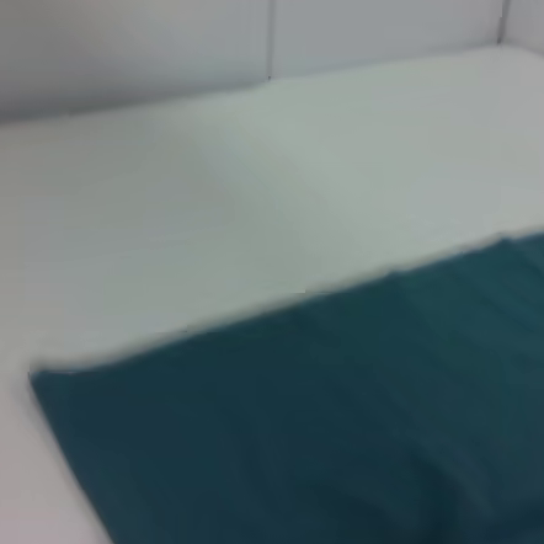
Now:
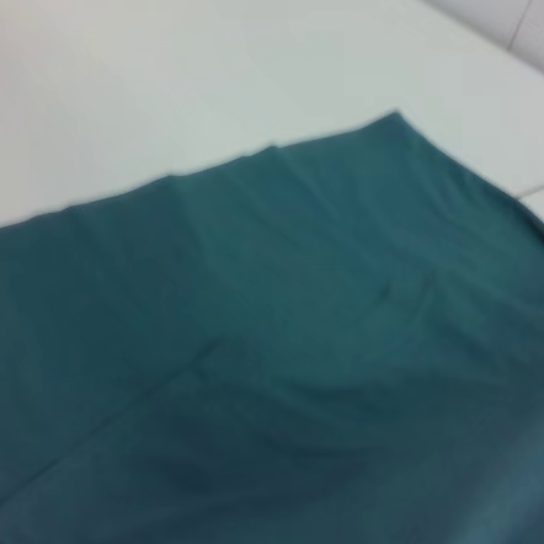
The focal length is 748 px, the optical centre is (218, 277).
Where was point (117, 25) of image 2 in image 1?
[327, 134]
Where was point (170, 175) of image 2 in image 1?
[393, 271]
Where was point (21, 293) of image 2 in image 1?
[252, 389]
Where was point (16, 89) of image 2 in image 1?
[236, 197]
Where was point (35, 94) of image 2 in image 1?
[253, 201]
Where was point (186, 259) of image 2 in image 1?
[420, 354]
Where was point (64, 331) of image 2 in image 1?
[298, 429]
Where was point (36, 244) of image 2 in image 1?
[263, 340]
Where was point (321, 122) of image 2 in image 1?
out of view
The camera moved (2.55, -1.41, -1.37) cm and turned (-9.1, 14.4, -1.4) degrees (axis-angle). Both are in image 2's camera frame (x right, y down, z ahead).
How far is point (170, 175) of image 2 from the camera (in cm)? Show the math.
In image 1: (393, 271)
Lens distortion: small
Without the rotation = (393, 271) rotated by (9.1, -14.4, 1.4) degrees = (204, 154)
Parallax in x = 204 - 170 = 34 px
Pixels from centre = 204 - 218 = -14 px
Depth = (focal length · move right - pixels from centre · move ahead) / parallax = (748 · 2.55 - (-14) · (-1.37)) / 34 = (1907.4 - 19.18) / 34 = 1888.22 / 34 = 55.5 cm
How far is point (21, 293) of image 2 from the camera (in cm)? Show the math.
In image 1: (252, 389)
Lens distortion: small
Without the rotation = (252, 389) rotated by (9.1, -14.4, 1.4) degrees = (61, 268)
Parallax in x = 61 - 21 = 40 px
Pixels from centre = 61 - 218 = -157 px
Depth = (focal length · move right - pixels from centre · move ahead) / parallax = (748 · 2.55 - (-157) · (-1.37)) / 40 = (1907.4 - 215.09) / 40 = 1692.31 / 40 = 42.3 cm
